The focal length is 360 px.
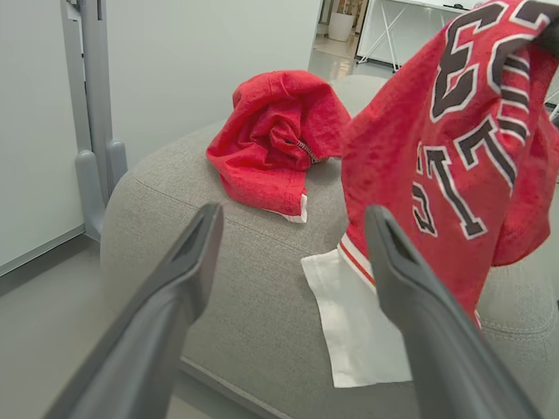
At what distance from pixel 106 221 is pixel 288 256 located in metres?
0.266

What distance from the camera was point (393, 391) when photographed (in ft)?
1.127

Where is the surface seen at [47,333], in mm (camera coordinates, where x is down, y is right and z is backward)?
(209, -389, -594)

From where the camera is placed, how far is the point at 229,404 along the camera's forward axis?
55.0 centimetres

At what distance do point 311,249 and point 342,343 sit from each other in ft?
0.314

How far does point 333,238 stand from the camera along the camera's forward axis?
0.369m

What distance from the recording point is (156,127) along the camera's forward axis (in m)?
0.810

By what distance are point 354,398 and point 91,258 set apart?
0.620 meters

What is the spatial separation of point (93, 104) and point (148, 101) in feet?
0.439

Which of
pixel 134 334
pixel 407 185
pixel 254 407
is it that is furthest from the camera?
pixel 254 407

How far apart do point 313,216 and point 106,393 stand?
336 millimetres

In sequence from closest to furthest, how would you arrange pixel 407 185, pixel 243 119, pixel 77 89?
pixel 407 185
pixel 243 119
pixel 77 89

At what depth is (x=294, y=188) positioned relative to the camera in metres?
0.380

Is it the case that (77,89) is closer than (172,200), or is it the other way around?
(172,200)

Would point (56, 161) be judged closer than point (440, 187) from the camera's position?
No

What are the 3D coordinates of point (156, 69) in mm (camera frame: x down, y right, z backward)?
(-299, -261, -745)

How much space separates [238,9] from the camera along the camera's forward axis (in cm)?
90.8

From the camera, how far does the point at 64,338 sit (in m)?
0.592

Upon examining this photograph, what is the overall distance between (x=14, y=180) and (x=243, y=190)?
0.434 metres

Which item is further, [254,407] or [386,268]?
[254,407]

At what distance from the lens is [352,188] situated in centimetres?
29.9

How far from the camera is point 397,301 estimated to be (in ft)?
0.269

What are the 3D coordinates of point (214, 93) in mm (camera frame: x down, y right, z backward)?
(-316, -174, -954)
